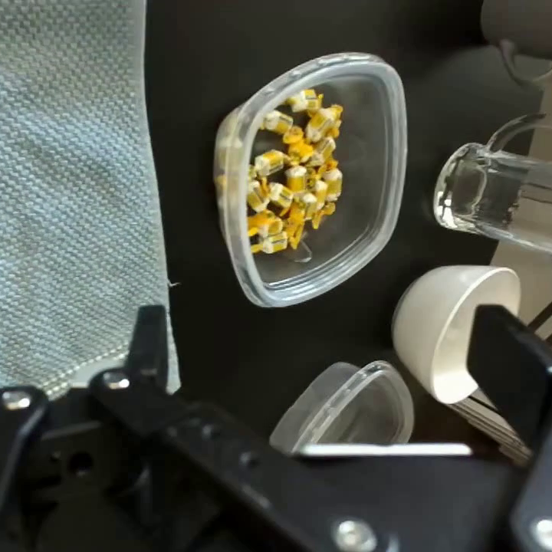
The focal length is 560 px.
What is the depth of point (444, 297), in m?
0.545
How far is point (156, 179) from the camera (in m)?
0.374
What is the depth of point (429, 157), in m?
0.553
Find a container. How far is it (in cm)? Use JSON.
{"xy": [287, 277], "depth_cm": 42.6}
